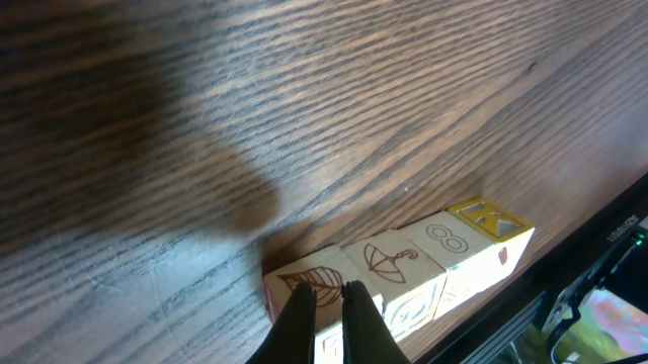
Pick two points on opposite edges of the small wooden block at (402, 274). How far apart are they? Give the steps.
Real size ≈ 3.9 cm
Opposite edges: (379, 235), (429, 320)
Size in pixels = sqrt((429 - 379)^2 + (320 - 235)^2) = 99 px
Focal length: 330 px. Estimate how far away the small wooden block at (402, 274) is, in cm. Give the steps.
Distance from the camera = focal length * real size / size in pixels = 330 * 3.9 / 99 = 13.0 cm
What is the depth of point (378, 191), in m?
0.125
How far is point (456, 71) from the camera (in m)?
0.116
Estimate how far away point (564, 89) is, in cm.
16.4
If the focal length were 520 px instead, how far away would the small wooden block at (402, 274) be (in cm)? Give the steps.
Distance from the camera = focal length * real size / size in pixels = 520 * 3.9 / 99 = 20.5 cm
